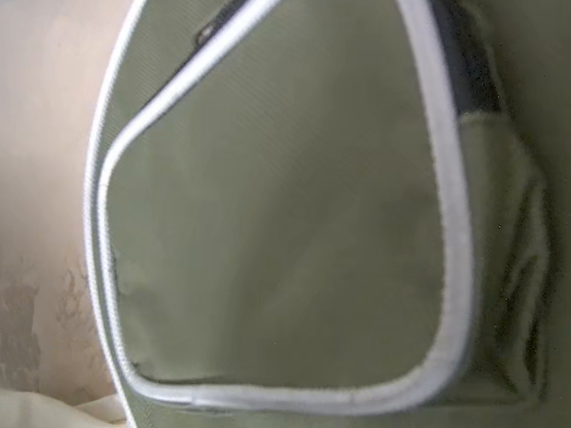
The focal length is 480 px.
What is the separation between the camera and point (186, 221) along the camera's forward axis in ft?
0.452

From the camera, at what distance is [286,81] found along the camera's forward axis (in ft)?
0.341

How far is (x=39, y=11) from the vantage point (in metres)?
0.272

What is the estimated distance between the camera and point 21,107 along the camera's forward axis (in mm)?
298

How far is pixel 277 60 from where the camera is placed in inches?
4.13

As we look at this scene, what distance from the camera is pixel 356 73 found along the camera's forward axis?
0.091 meters

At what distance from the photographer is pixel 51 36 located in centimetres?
26.4

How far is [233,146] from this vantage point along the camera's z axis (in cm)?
11.9

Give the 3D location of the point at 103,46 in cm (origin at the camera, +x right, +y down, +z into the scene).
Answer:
(-7.8, -6.8, 22.4)

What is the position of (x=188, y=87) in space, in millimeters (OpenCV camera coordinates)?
(-24, -30, 128)

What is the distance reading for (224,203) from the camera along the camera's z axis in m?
0.125
